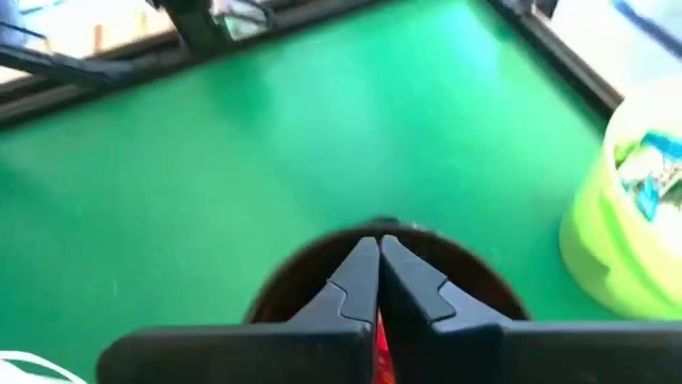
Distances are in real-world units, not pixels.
distance from the spot at [588, 197] to the spot at [122, 212]	41.0 cm
the spot at [459, 266] distance to camera	18.0 cm
depth at the spot at [541, 52]	38.5 cm
which nearer the spot at [268, 46] or the spot at [588, 197]	the spot at [588, 197]
depth at the spot at [310, 94]	40.3 cm
